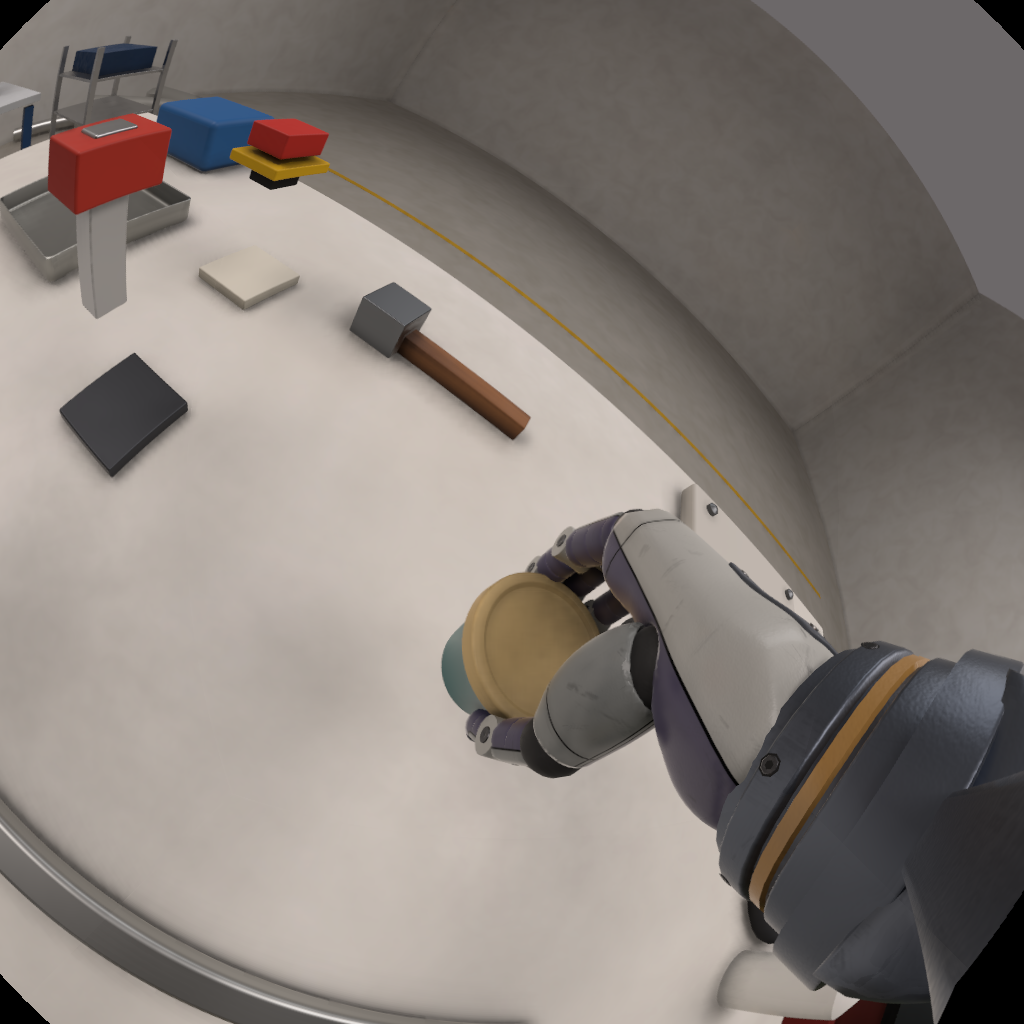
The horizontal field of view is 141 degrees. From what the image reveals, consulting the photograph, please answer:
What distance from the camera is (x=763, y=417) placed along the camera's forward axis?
18.035 feet

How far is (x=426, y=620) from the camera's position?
12.47 inches

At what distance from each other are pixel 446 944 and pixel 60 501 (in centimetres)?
43.2

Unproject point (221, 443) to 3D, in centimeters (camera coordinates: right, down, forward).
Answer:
(-23.7, -5.6, 27.8)

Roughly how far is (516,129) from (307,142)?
7472mm

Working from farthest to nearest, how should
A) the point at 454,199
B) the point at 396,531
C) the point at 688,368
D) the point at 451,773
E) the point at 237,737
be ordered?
the point at 688,368
the point at 454,199
the point at 396,531
the point at 451,773
the point at 237,737

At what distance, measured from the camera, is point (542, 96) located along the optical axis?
13.900 feet

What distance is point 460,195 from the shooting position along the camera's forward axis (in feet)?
10.46

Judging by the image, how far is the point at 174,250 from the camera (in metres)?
0.31

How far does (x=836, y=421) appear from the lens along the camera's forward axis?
19.125ft

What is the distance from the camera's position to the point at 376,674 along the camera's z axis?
0.898 ft

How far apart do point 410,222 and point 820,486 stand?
22.217ft

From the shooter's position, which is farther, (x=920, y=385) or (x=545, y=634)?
(x=920, y=385)

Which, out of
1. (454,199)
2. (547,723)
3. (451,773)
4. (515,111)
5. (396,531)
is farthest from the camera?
(515,111)

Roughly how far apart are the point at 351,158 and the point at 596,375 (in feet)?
9.70

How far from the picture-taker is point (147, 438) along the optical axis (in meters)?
0.23

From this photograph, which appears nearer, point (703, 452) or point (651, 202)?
point (703, 452)

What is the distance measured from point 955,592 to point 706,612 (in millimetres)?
5542

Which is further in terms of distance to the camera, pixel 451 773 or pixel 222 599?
pixel 451 773

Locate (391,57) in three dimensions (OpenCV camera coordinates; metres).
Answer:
(-1.965, -7.410, 3.609)

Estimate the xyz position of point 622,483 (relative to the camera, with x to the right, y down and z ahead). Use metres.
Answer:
(0.154, -0.040, 0.565)

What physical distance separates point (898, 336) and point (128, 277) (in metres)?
9.02

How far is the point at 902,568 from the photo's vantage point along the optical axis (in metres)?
3.47
